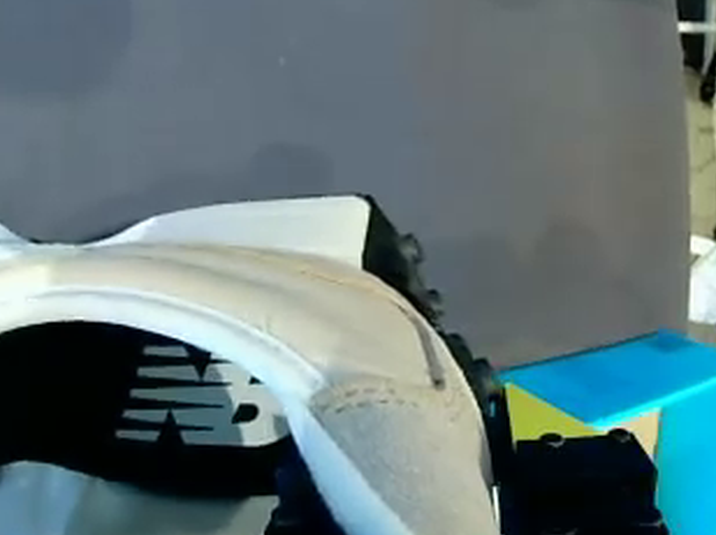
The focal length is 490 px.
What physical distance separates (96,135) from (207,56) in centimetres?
11.9

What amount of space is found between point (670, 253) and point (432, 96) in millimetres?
321

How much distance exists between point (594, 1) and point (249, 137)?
369 millimetres

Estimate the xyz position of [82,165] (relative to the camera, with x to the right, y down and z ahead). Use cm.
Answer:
(-24.5, -7.7, 37.1)

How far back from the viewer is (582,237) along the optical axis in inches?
17.39

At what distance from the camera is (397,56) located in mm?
392

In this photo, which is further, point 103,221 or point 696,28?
point 696,28

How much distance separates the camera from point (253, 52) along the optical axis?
37.6 centimetres

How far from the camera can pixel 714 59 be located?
1.199 metres

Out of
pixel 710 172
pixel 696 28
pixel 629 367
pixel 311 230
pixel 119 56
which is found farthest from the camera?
pixel 710 172

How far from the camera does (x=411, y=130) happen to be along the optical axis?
0.404 meters

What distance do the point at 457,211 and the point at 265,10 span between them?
0.245m

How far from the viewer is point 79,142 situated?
1.208ft

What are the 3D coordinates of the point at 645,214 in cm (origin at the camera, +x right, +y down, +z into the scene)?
(30.1, -5.2, 44.9)

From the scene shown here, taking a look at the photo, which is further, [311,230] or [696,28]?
[696,28]

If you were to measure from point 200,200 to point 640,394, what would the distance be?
1.291 ft

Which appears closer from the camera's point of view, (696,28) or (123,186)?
(123,186)

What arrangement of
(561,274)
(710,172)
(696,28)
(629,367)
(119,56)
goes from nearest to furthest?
(119,56) < (629,367) < (561,274) < (696,28) < (710,172)

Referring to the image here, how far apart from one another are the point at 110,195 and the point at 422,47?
30.2 centimetres

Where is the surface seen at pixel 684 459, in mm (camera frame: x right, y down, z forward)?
(357, 238, 440)

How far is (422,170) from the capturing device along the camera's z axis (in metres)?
0.411

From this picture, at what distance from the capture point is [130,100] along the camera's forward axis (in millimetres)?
369

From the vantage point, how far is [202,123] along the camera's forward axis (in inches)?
14.99
